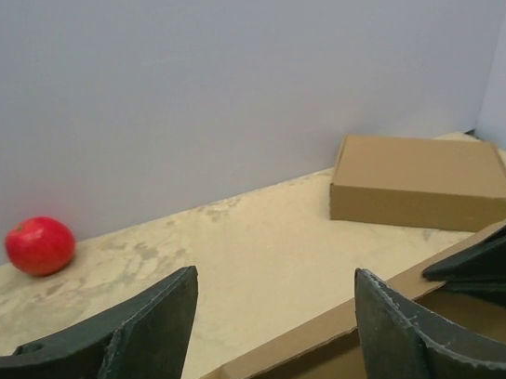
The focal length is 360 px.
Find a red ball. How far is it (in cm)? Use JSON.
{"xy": [40, 246], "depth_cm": 46.6}
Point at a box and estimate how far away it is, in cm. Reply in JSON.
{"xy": [393, 181], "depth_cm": 53.7}
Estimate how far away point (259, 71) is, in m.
0.55
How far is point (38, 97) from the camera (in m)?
0.44
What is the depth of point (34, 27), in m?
0.41
